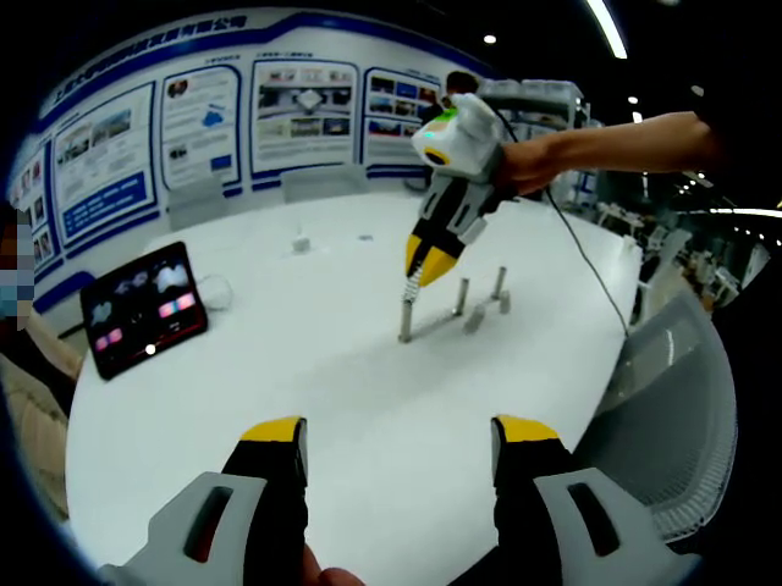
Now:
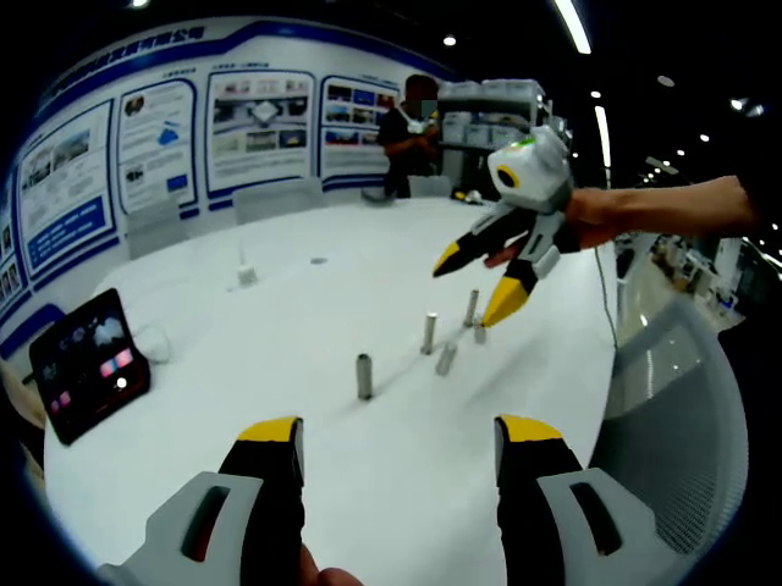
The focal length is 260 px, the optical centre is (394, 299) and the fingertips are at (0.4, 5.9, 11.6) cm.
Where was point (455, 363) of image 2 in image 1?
[481, 326]
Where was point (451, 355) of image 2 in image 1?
[479, 319]
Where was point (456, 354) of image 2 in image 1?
[483, 318]
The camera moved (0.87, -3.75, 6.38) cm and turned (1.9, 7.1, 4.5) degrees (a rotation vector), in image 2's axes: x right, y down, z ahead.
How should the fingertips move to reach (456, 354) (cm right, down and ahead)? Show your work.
Match in image 1: (483, 318)
Lens distortion: small
Corrected for the turn = (483, 318) rotated by (-1.9, -7.1, -4.5) degrees = (450, 320)
Disparity in y = 320 − 354 = -34 px
Pixels from centre = 320 − 299 = 21 px
Depth = (focal length × move down − pixels from centre × move ahead) / disparity = (260 × (-3.75) − 21 × 6.38) / (-34) = (-975 − 133.98) / (-34) = -1108.98 / (-34) = 32.6 cm
Right of the camera ≈ 8.0 cm
Down from the camera ≈ 7.2 cm
Offset = (right, down, depth) − fingertips = (8.0, 7.2, 32.6) − (0.4, 5.9, 11.6) = (7.6, 1.3, 21.0) cm
If I closed now, would that point be between the fingertips? no
